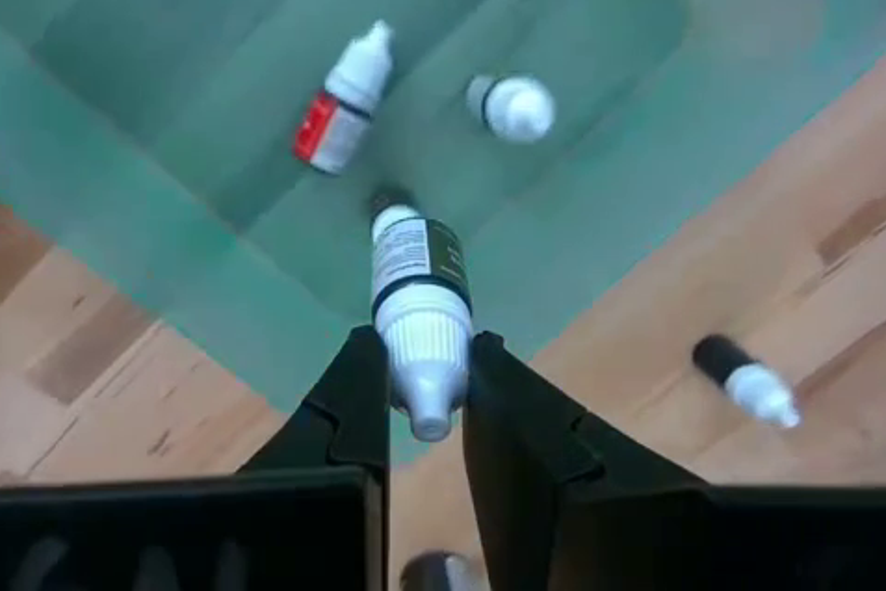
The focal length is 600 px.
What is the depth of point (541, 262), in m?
0.23
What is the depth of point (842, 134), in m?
0.22
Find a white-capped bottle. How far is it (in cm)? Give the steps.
Location: (340, 110)
Edge pixels: (314, 166), (385, 23)
Span in pixels = √((385 - 314)² + (166 - 23)²) = 160 px
True span ≈ 4.8 cm
Depth = focal length × true span / span in pixels = 600 × 4.8 / 160 = 18.0 cm
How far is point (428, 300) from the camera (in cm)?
10.1
